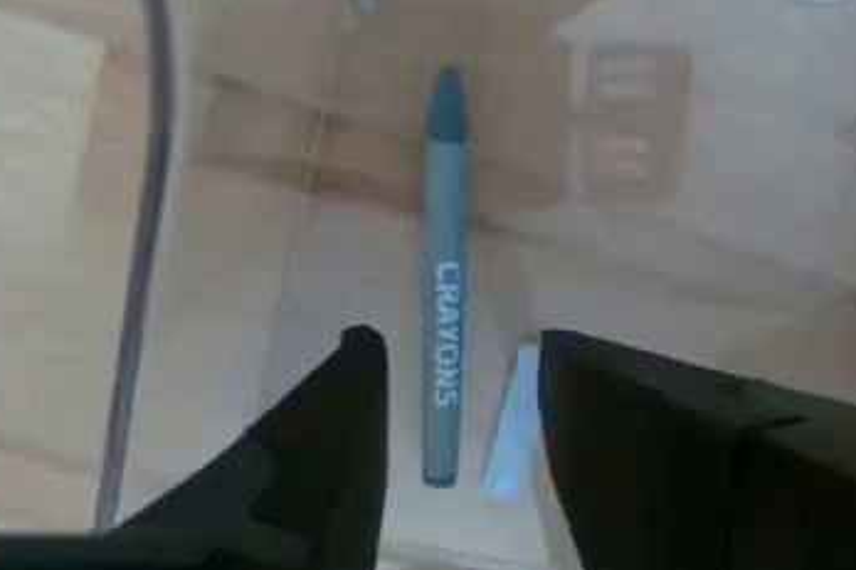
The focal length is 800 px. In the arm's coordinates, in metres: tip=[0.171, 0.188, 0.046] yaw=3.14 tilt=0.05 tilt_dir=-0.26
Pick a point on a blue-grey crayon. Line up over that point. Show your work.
Blue-grey crayon: pixel (447, 282)
Going straight down, the gripper lands at: (470, 223)
Gap right in the picture ≈ -0.005 m
Gap up in the picture ≈ -0.012 m
Picture right, in the arm's axes = (cos(yaw), sin(yaw)) = (cos(3.14), sin(3.14)) = (-1.000, 0.002)
Picture up, in the arm's axes = (-sin(yaw), cos(yaw)) = (-0.002, -1.000)
Move = gap right · picture right + gap up · picture up = -0.005 · (-1.000, 0.002) + (-0.012) · (-0.002, -1.000) = (0.005, 0.012) m
New position = tip + move = (0.171, 0.188) + (0.005, 0.012) = (0.176, 0.200) m
Length of the move = √(0.005² + 0.012²) = 0.013 m
Lined up already (within 0.02 m)? 0.013 < 0.02, so yes
